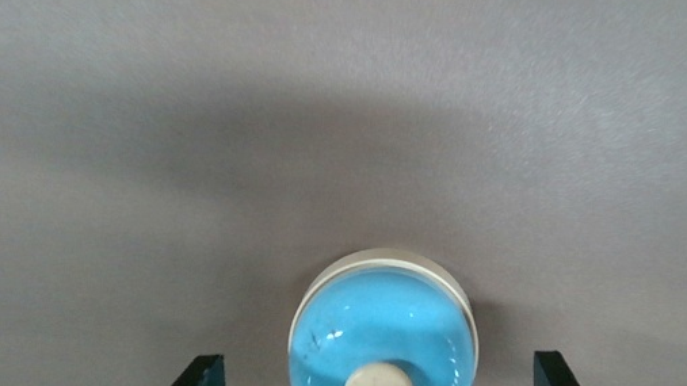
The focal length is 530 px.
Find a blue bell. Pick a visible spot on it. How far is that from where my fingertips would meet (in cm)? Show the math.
Where the fingertips would meet: at (379, 362), depth: about 16.4 cm
Blue bell: at (381, 374), depth: about 14.3 cm
Ahead = object depth - fingertip depth = 14.3 - 16.4 = -2.1 cm
Right of the fingertips: about 0.2 cm
Down from the fingertips: about -0.4 cm
Total distance = sqrt(ahead^2 + right^2 + down^2) = sqrt((-2.1)^2 + 0.2^2 + (-0.4)^2) = 2.1 cm
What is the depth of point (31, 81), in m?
0.174
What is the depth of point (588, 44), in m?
0.172
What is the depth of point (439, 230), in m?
0.179
